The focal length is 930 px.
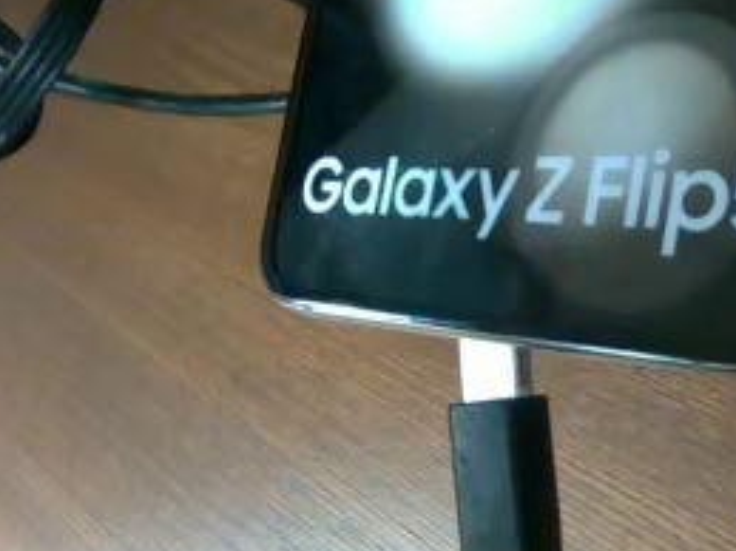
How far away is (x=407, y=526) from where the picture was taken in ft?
0.851

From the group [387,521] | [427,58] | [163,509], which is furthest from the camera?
[163,509]

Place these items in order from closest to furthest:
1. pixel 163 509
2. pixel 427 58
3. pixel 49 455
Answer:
pixel 427 58 → pixel 163 509 → pixel 49 455

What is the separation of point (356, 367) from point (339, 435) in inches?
0.85

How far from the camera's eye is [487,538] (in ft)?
0.296

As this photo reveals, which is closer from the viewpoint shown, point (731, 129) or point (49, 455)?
point (731, 129)

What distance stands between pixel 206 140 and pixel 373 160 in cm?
30.2

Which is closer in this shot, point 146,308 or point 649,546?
point 649,546

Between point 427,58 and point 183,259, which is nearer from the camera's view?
point 427,58

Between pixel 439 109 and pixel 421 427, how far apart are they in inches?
7.03

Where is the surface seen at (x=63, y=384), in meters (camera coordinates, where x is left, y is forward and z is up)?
(0.127, 0.420, -0.047)

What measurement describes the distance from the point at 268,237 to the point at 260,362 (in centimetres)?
22.0

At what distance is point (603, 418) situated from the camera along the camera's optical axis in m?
0.224

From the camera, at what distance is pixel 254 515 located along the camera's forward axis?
12.09 inches

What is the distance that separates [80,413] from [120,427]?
0.110 ft

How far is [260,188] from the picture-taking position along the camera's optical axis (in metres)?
0.359

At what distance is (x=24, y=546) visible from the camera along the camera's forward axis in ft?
1.324

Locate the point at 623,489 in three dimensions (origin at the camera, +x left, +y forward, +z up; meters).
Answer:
(-0.062, 0.214, -0.052)

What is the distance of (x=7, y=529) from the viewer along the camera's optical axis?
16.49 inches

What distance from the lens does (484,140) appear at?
0.094 metres

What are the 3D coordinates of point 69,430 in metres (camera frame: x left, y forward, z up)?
(0.121, 0.405, -0.065)

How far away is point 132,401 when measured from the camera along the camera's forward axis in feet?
1.240

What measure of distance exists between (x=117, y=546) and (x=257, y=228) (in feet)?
0.420
